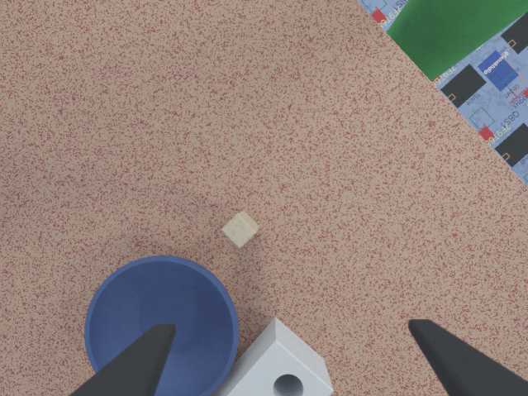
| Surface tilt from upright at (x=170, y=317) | 90° |
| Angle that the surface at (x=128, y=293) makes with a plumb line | 48° |
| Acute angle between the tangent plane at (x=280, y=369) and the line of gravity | 90° |
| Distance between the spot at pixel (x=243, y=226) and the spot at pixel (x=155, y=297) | 10.2 cm |
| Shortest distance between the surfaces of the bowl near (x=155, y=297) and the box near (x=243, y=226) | 2.8 cm |
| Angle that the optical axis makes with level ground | 89° |
